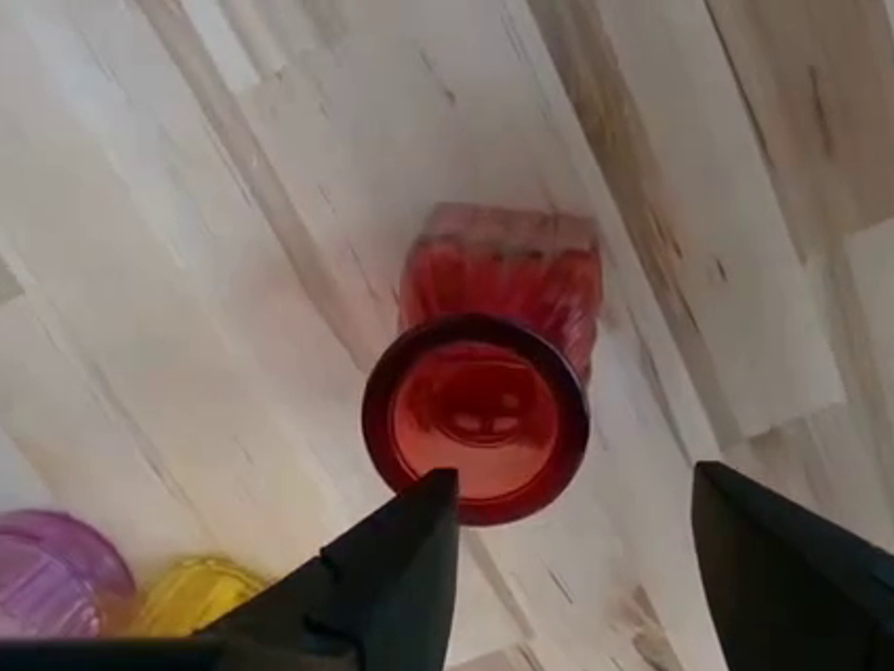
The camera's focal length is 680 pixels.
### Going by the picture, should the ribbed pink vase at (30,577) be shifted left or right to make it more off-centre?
left

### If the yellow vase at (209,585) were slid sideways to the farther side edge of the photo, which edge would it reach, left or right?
right

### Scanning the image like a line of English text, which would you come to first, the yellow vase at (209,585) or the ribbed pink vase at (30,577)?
the ribbed pink vase

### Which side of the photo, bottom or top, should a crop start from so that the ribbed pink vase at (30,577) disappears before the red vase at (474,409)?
bottom

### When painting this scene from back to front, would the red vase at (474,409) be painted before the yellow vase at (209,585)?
no

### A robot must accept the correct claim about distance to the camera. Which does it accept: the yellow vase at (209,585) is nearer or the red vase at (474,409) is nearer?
the red vase is nearer

